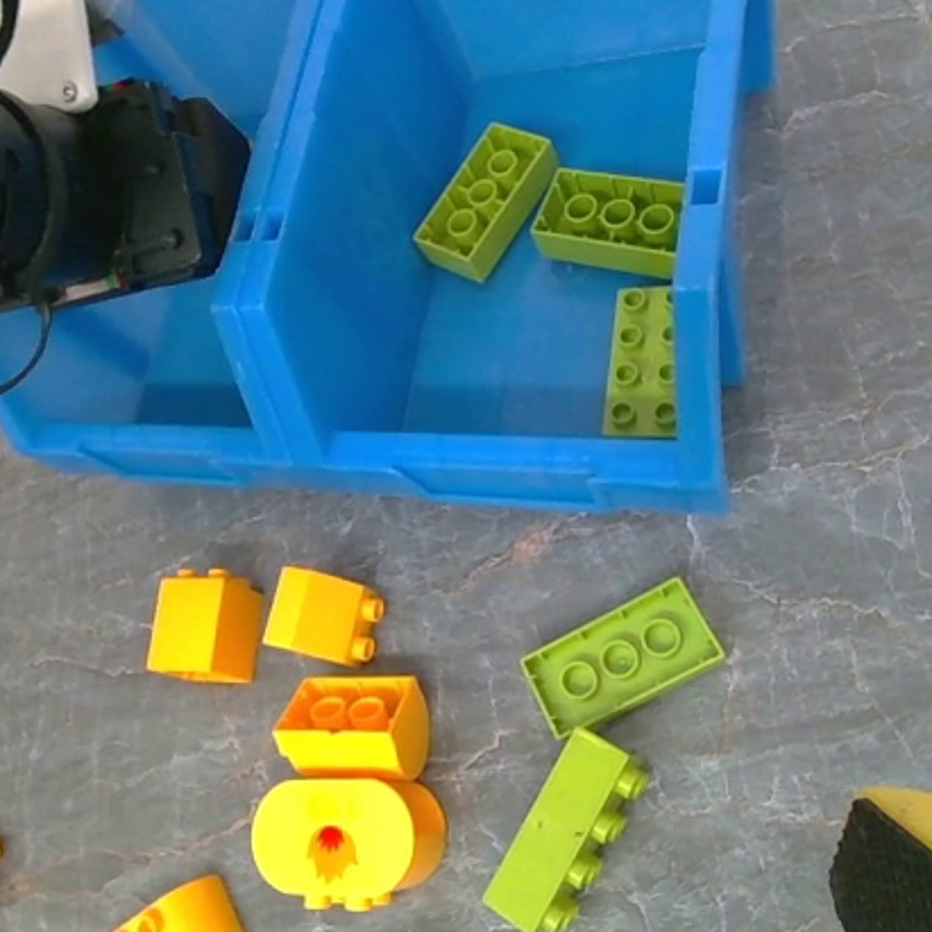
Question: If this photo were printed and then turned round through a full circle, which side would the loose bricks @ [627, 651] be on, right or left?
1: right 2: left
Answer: 1

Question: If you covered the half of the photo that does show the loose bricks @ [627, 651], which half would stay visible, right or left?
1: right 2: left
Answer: 2

